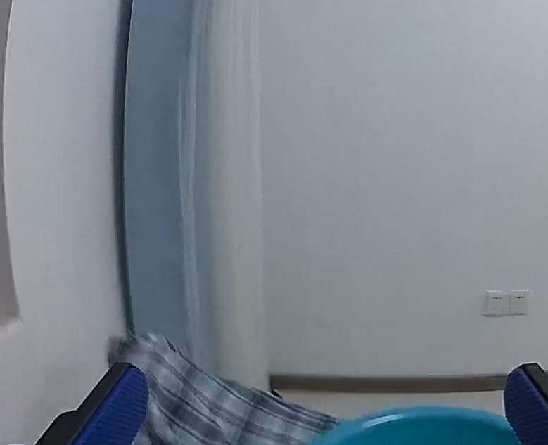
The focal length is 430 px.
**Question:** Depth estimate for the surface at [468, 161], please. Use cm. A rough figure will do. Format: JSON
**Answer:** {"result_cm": 125}

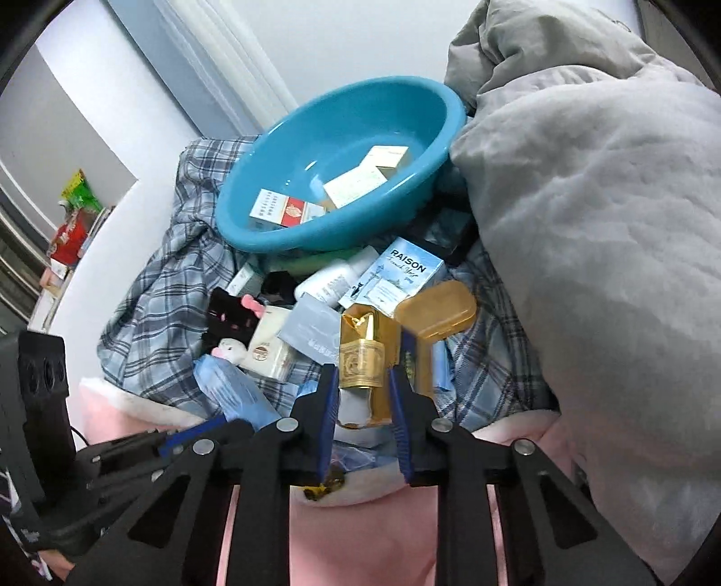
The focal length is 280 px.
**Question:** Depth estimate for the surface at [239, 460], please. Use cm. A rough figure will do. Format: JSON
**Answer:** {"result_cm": 7}

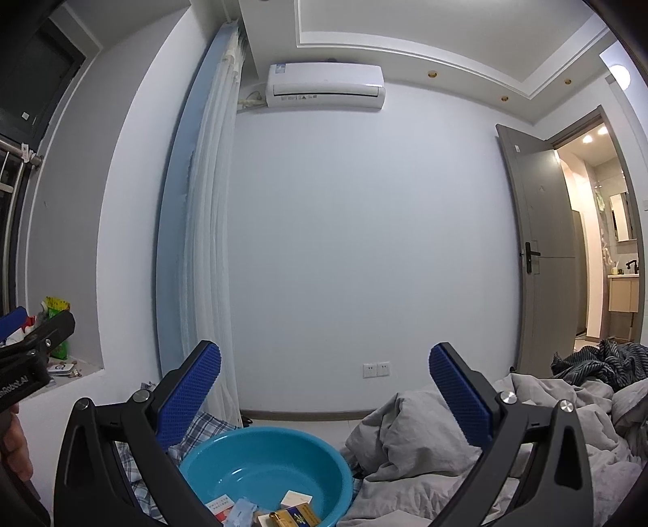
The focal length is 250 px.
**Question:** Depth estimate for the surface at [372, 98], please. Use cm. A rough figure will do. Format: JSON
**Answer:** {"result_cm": 138}

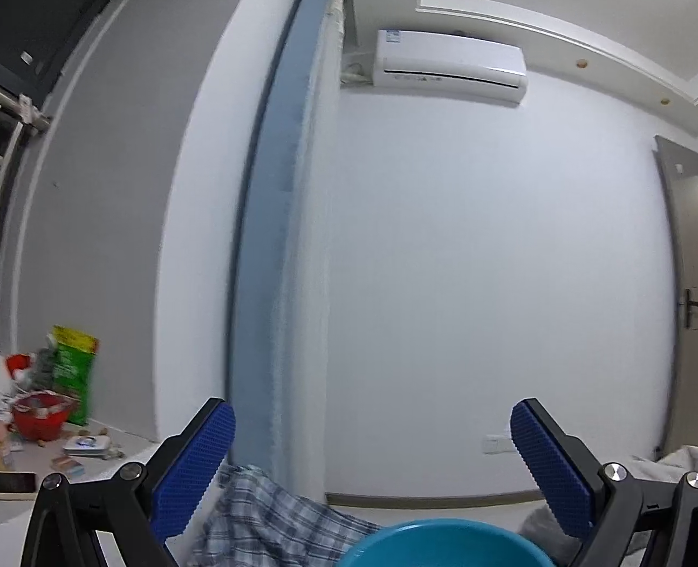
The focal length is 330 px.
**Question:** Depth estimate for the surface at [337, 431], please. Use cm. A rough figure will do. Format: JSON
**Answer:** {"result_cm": 138}

